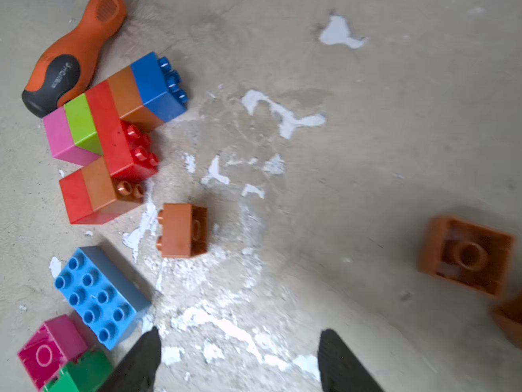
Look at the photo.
For a straight-on approach to the screwdriver, what lateral and vertical repositioning does the gripper need first? -> Just 132 millimetres left and 77 millimetres up.
how far left-right is the long blue brick at pixel (109, 304) relative to the hand -> It's 88 millimetres left.
How far does the hand have to reach forward to get level with the screwdriver? -> About 156 millimetres.
